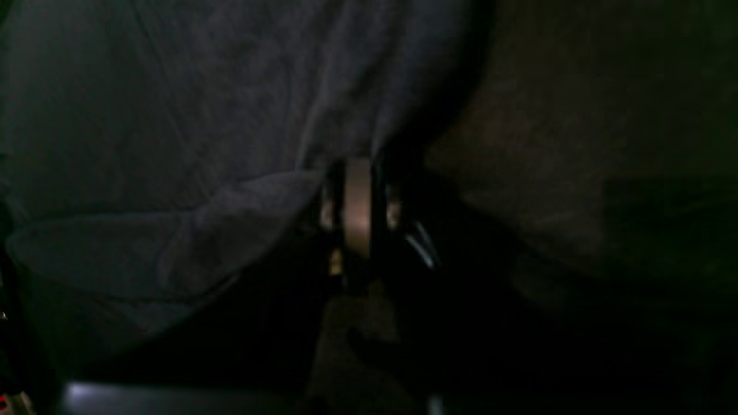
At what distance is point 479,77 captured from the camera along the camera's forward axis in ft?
0.305

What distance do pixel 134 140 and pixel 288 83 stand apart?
0.124m

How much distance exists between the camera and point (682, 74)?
7.1cm

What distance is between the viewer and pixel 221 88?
0.485 feet

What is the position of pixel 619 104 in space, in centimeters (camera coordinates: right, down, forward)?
(6.2, -2.6, 7.8)

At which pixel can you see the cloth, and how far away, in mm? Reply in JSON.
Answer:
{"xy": [173, 116], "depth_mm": 169}

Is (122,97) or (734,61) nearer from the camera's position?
(734,61)

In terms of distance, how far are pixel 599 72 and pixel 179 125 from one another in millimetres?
182

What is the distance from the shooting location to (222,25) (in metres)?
0.138

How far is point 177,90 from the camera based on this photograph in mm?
163

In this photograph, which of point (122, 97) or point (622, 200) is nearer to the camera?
point (622, 200)

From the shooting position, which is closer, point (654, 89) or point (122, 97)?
point (654, 89)

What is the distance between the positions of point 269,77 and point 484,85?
3.49 inches

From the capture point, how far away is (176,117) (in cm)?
16.8

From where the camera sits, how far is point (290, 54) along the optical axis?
0.415 ft

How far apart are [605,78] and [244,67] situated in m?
0.133

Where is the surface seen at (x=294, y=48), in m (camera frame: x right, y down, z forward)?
(-0.030, -0.063, 0.125)

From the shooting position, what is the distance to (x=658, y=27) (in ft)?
0.234
